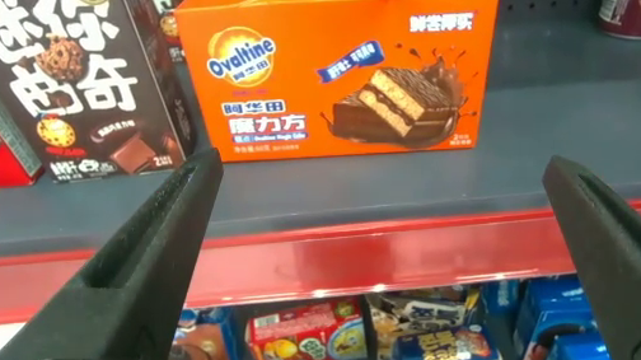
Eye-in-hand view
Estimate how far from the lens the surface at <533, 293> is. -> 51.3cm
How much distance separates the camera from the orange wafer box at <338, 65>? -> 24.2cm
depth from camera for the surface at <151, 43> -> 25.1cm
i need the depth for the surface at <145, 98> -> 25.6cm
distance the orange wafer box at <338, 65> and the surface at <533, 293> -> 43.4cm
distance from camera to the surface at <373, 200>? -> 24.2cm
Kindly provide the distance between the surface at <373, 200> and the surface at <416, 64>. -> 8.3cm
